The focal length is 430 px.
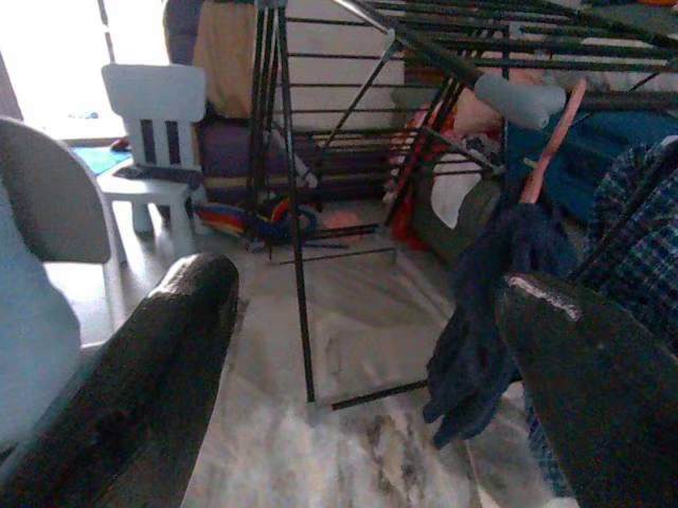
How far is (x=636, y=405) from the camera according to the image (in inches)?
2.48

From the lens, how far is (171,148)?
151.7 cm

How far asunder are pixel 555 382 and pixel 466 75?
0.384 meters

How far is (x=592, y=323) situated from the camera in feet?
0.242

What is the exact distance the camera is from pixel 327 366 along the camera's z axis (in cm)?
118.2

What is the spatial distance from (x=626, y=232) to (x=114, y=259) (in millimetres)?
665

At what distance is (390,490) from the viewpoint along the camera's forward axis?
0.908 metres

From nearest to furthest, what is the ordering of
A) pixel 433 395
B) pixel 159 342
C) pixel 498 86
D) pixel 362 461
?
pixel 159 342, pixel 498 86, pixel 433 395, pixel 362 461

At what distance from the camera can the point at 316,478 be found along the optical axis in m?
0.914

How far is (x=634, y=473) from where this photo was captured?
6.2 cm

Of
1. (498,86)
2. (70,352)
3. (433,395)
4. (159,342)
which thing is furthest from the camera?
(433,395)

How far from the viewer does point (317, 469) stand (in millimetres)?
932

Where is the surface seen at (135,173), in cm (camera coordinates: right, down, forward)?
(-70.8, -27.3, 146.2)

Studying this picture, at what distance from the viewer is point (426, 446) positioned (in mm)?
1002

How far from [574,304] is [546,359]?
1.2 cm

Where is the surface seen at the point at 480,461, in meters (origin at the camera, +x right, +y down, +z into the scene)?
(0.314, 0.478, 0.980)

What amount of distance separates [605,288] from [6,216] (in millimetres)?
739

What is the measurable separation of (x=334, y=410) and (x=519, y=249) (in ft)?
2.551

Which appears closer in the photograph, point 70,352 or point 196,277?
point 196,277

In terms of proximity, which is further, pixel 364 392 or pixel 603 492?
pixel 364 392

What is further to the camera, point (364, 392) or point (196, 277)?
point (364, 392)

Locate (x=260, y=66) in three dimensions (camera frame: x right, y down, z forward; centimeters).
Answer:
(-19.6, -44.4, 101.7)

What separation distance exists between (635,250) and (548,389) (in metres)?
0.549
